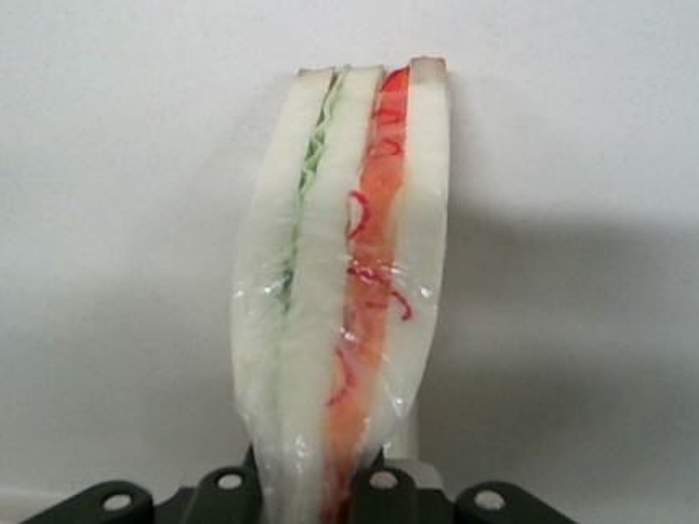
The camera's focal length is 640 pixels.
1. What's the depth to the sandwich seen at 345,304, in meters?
around 0.135 m
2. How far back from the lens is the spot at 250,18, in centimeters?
around 20.3 cm
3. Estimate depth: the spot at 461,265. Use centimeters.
around 21.9 cm
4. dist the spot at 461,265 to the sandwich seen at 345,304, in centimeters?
around 9.3 cm
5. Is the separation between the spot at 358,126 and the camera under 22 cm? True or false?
true
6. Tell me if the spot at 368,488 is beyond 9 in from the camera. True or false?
false
